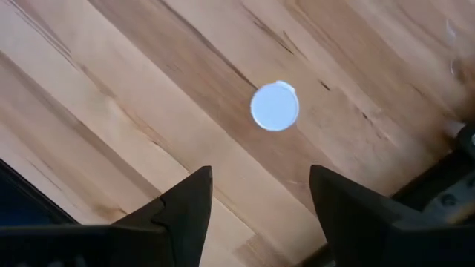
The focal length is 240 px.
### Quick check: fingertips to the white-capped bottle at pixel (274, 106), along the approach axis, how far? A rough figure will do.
0.03 m.

